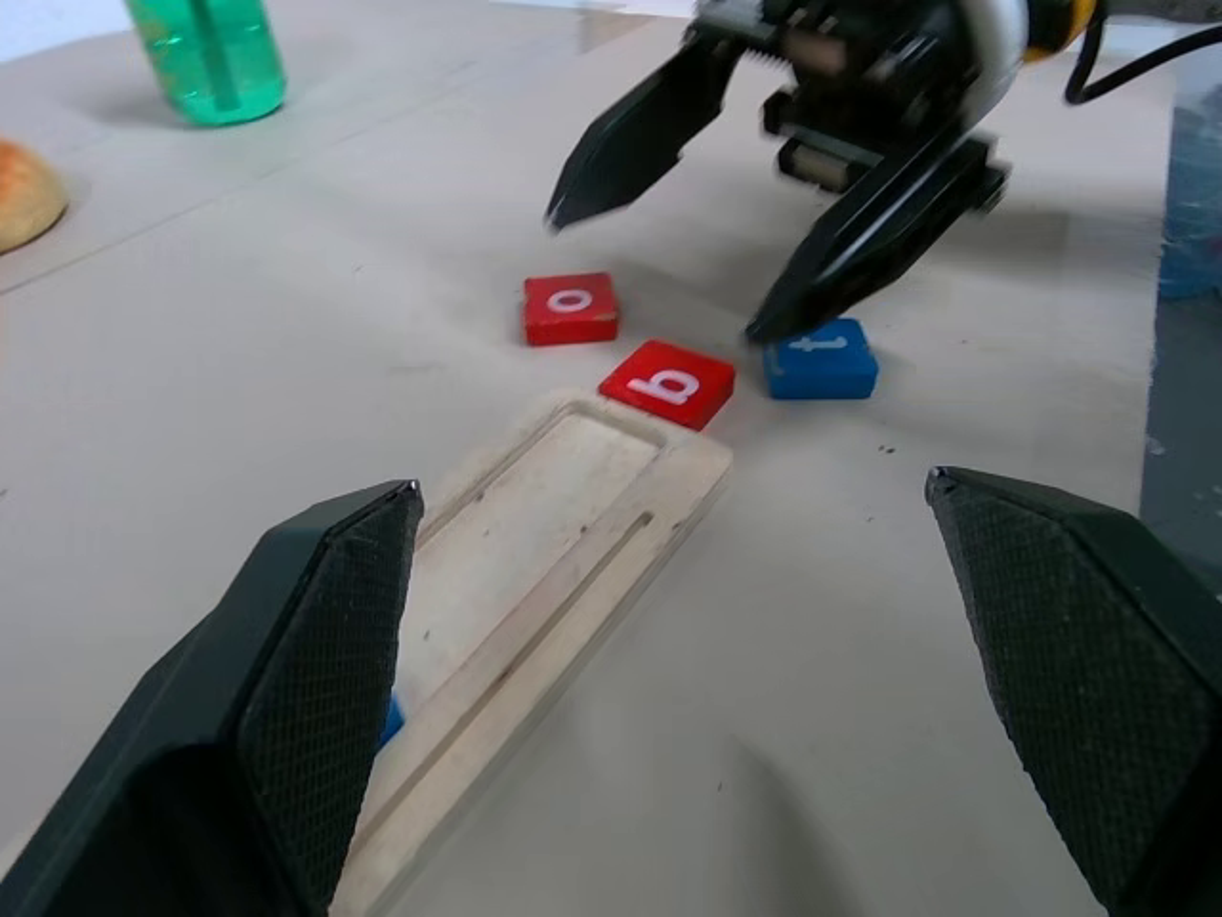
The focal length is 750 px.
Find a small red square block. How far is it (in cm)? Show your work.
Location: (676, 383)
Opposite edges: (623, 363), (725, 401)
Span in pixels = √((725 - 623)² + (401 - 363)²) = 109 px
Actual span ≈ 3.3 cm
Depth = focal length · actual span / span in pixels = 750 · 3.3 / 109 = 22.7 cm
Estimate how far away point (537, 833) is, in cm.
13.2
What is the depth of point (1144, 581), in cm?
6.6
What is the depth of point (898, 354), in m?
0.237
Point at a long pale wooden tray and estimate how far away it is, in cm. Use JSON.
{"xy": [545, 535], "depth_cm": 18.3}
